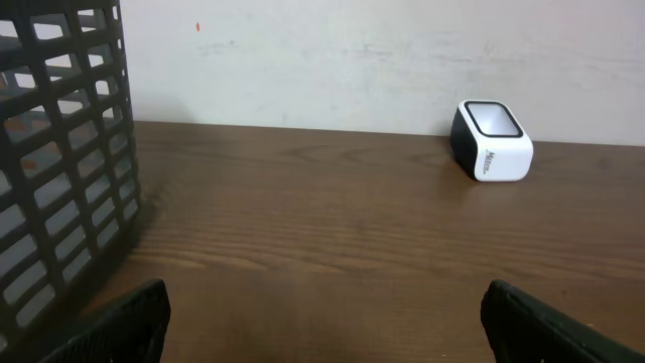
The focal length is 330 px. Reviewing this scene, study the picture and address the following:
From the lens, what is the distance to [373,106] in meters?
0.586

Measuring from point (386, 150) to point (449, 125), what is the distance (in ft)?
0.492

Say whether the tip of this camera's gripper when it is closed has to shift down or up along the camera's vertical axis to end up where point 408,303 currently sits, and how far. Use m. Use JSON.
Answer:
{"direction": "down", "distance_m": 0.075}

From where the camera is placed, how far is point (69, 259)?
24.0cm

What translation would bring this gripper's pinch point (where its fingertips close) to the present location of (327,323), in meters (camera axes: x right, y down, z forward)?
(0.002, 0.083, 0.175)

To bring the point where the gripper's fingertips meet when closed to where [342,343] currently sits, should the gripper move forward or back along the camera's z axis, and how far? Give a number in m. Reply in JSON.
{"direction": "forward", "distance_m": 0.162}

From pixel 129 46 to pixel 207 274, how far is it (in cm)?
43.7

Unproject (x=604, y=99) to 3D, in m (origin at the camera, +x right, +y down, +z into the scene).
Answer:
(0.503, -0.149, 0.584)

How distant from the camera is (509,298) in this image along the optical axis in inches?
3.24

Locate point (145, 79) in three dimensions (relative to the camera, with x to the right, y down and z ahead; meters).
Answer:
(-0.309, -0.177, 0.559)

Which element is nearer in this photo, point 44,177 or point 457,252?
point 44,177

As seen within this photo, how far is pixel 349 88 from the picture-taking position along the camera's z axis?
0.568 m

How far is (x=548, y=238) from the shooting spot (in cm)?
38.1

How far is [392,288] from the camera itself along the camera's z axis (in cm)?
30.6

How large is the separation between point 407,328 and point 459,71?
1.478ft

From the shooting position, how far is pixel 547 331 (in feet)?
0.224

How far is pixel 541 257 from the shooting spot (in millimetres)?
352

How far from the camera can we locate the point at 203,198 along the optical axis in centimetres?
41.0

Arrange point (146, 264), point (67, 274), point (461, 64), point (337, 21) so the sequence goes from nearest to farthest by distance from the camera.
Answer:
point (67, 274), point (146, 264), point (337, 21), point (461, 64)

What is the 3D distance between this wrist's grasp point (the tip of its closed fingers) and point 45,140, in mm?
206

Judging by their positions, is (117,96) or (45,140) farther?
(117,96)

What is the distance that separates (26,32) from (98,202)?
12.8 cm

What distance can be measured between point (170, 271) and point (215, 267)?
0.132 ft

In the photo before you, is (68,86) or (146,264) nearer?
(68,86)

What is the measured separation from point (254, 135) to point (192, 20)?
0.663ft

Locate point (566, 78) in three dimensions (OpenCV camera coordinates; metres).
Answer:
(0.421, -0.181, 0.564)

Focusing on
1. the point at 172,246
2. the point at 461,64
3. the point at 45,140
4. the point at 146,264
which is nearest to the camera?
the point at 45,140
